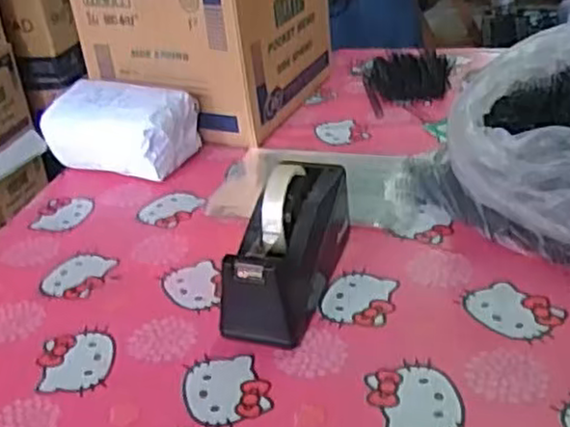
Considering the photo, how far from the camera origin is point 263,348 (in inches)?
26.44

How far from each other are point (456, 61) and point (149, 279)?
0.727 m

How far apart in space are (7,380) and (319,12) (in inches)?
30.45

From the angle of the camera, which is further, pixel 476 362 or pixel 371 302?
pixel 371 302

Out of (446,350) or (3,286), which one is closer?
(446,350)

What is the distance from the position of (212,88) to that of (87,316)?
1.349 ft

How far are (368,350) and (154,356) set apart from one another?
20.2cm

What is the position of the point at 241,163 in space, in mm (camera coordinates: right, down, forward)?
(-63, -72, 1023)

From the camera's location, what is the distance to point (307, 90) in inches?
47.65

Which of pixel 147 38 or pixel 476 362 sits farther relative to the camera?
pixel 147 38

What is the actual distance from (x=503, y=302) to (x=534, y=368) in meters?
0.087

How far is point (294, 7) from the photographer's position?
1097mm

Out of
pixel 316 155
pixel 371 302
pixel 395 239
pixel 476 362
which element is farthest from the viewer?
pixel 316 155

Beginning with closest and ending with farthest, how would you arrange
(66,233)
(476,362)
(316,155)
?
1. (476,362)
2. (66,233)
3. (316,155)

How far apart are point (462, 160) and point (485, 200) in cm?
5.0

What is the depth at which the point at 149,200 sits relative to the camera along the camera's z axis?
3.097ft

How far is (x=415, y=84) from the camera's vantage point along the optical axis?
115.3 cm

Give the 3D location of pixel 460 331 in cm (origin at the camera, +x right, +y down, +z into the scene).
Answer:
(16.3, 10.9, 66.6)

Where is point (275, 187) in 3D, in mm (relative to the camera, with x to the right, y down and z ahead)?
(-9, -26, 698)

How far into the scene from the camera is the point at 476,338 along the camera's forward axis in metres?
0.656

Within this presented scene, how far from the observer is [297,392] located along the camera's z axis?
62.3 cm

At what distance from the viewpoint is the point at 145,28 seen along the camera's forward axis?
1037 mm

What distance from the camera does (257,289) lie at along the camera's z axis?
0.641m
